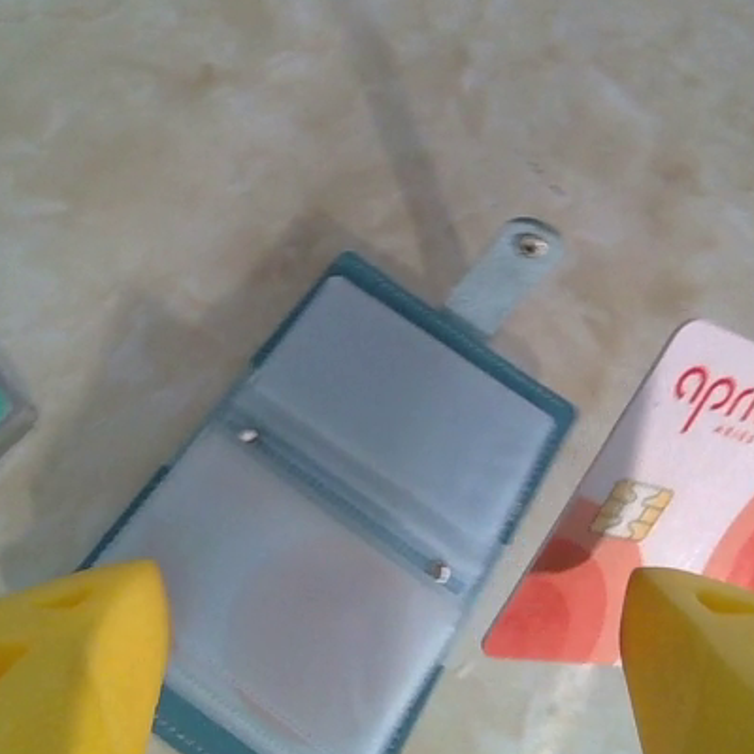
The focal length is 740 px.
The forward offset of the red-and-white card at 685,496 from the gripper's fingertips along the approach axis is 1.2 centimetres.
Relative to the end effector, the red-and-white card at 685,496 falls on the right.
